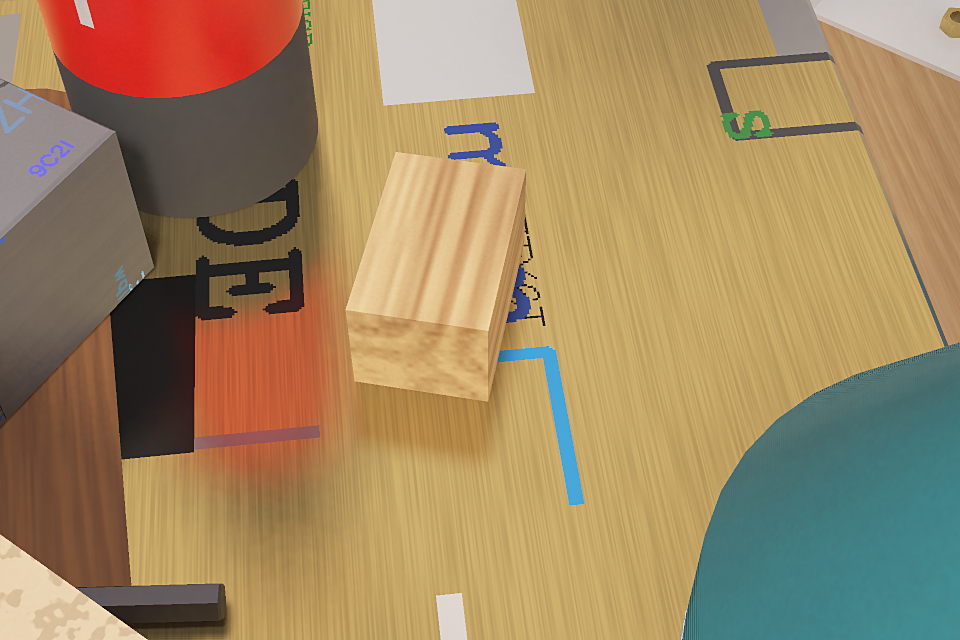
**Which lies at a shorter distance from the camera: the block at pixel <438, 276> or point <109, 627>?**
Point <109, 627>

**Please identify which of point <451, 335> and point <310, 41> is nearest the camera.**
Point <451, 335>

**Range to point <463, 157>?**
14.3 in

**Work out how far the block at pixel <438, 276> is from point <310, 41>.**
4.6 in

